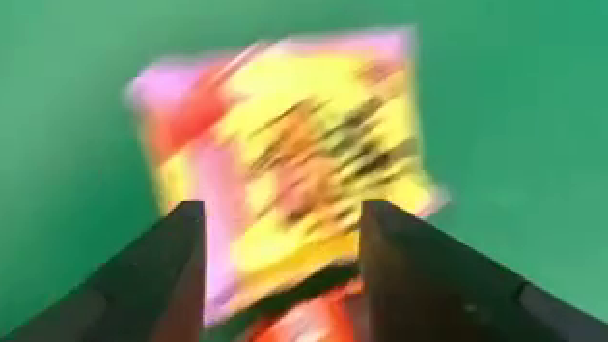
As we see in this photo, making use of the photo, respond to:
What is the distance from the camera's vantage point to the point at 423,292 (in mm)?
82

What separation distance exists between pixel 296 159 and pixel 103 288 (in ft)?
0.326

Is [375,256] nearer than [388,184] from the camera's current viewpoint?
Yes

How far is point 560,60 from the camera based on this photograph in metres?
0.208

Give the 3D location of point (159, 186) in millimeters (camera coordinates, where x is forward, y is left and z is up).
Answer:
(174, 41, -4)

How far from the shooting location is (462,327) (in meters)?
0.073

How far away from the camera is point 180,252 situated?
0.083 m

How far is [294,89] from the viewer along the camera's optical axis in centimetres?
16.8

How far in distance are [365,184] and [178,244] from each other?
91 mm

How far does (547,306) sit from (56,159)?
133mm

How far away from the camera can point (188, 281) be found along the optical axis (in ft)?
0.269

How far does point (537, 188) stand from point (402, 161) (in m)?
0.060

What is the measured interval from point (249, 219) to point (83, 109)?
2.17 inches

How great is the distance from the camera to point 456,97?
7.81 inches

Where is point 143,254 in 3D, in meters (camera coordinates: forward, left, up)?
(0.081, 0.021, -0.011)

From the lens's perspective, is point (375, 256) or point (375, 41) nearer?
point (375, 256)

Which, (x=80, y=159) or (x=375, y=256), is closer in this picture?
(x=375, y=256)

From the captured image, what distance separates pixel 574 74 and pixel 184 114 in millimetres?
125

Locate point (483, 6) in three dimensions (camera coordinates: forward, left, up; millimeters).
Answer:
(199, -54, 51)

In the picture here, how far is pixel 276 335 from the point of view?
0.174 meters

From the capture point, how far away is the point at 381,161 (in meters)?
0.170
